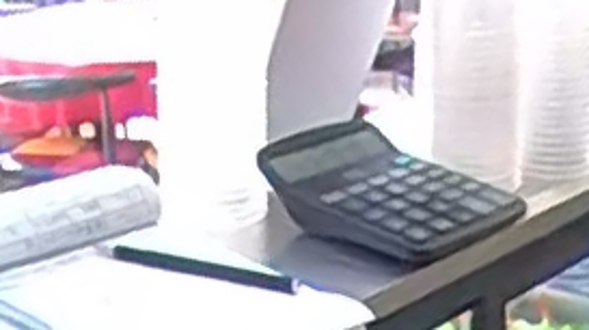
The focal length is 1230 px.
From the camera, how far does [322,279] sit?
70.2cm

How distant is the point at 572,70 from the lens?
87.6 cm

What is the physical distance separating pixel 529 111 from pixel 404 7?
12.9cm

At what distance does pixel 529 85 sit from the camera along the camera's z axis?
84.6cm

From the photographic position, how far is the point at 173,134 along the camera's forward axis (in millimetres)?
814

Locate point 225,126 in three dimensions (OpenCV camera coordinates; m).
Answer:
(-0.047, -0.027, 0.840)

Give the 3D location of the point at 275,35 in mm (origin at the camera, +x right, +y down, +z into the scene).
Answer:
(-13, -83, 791)

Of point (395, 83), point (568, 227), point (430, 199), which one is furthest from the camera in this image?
point (395, 83)

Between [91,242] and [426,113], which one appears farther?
[426,113]

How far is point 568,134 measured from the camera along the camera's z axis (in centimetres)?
88.8

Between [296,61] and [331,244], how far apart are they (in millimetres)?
149

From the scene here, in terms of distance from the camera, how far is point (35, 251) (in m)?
0.71

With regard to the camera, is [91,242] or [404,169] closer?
[91,242]

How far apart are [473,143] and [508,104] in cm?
3.5

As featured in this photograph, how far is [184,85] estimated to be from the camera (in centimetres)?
77.2

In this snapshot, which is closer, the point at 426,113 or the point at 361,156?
the point at 361,156

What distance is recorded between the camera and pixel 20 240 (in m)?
0.70

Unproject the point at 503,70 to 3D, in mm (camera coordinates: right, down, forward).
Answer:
(139, -63, 829)

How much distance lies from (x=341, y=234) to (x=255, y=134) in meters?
0.15

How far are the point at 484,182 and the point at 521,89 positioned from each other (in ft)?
0.22

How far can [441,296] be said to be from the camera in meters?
0.75

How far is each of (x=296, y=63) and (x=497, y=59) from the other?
133 mm

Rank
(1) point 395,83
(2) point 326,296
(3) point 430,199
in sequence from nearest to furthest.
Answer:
(2) point 326,296
(3) point 430,199
(1) point 395,83
